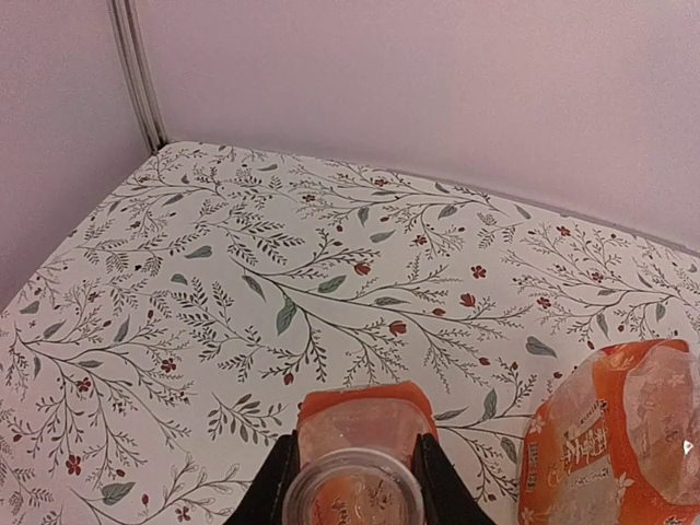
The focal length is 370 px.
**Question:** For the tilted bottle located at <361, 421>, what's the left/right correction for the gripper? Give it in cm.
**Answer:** right by 0.2

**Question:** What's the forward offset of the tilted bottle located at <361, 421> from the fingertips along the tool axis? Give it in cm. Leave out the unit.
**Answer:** 2.0

